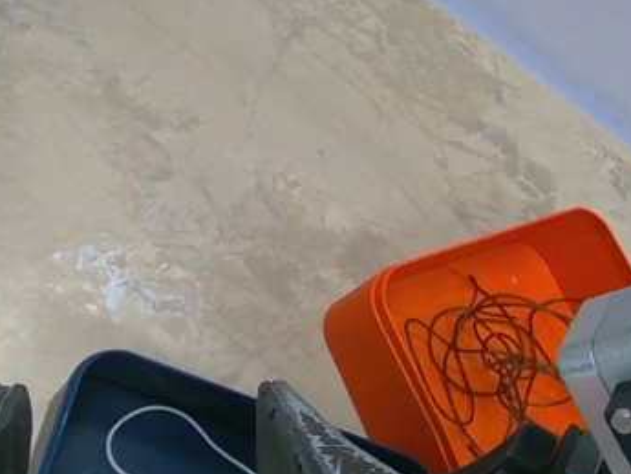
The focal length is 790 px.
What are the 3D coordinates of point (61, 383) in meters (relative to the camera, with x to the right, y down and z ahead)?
(-0.126, 0.073, 0.375)

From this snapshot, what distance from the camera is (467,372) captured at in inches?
19.33

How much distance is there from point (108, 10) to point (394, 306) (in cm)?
25.3

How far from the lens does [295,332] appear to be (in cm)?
45.0

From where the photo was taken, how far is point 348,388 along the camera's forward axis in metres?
0.45

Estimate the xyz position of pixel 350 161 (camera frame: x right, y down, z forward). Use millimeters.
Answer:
(20, -48, 521)

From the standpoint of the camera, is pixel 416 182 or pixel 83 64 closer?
pixel 83 64

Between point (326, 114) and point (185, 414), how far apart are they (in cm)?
22.8

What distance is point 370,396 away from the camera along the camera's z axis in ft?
1.43

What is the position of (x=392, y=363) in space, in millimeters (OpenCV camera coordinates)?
(38, 65, 413)

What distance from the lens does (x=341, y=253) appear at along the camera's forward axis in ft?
1.60

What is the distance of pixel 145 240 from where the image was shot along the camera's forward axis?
0.43 m

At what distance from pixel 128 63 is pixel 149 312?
16.0 centimetres

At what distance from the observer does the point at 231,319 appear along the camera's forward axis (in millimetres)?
434

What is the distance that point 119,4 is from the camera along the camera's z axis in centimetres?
48.7

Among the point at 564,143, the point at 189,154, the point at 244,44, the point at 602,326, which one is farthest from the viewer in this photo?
the point at 564,143

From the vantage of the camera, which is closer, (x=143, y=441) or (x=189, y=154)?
(x=143, y=441)

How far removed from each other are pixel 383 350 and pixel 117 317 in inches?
5.49

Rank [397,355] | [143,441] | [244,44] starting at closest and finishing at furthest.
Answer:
[143,441] < [397,355] < [244,44]

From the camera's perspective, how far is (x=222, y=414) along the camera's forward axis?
0.39 m

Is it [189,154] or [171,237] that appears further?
[189,154]

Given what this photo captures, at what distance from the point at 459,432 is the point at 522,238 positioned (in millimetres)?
137

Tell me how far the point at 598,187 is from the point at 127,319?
0.38 metres
